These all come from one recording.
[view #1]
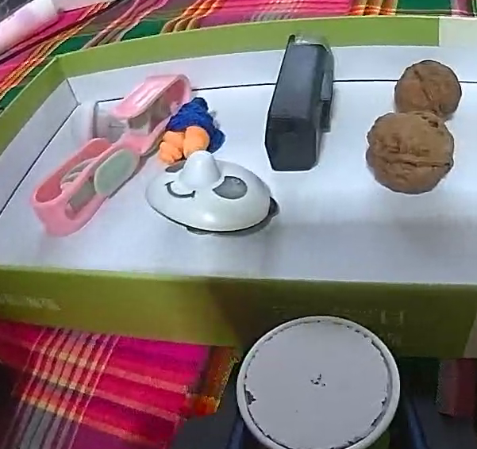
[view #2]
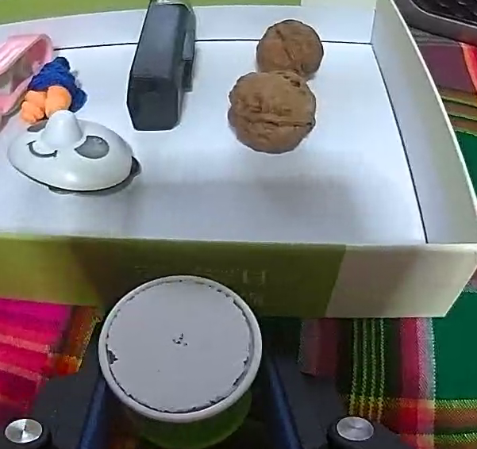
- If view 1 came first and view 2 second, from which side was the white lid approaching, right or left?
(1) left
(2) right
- 2
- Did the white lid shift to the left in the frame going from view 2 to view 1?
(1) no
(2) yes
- 1
